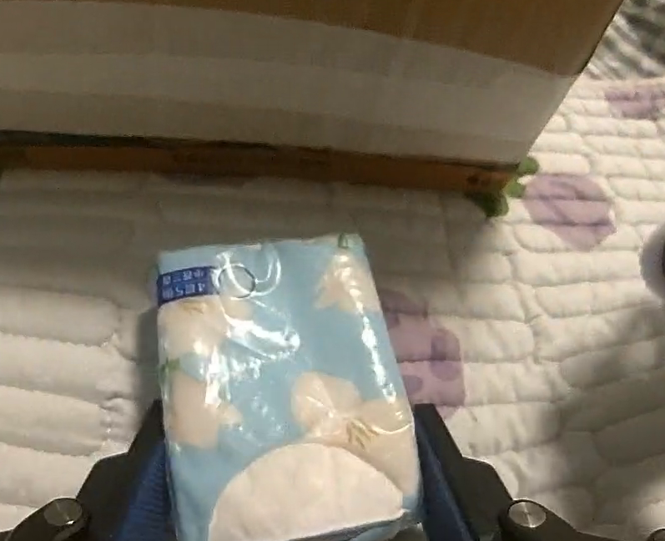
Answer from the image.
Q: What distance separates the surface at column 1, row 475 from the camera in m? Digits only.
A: 0.096
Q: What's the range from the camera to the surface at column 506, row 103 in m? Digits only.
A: 0.153
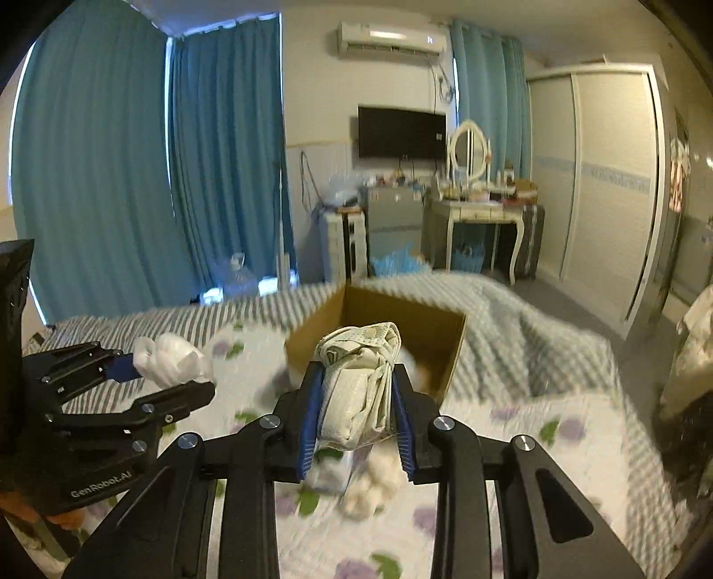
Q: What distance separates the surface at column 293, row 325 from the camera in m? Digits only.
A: 0.542
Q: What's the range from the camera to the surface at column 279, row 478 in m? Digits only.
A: 0.063
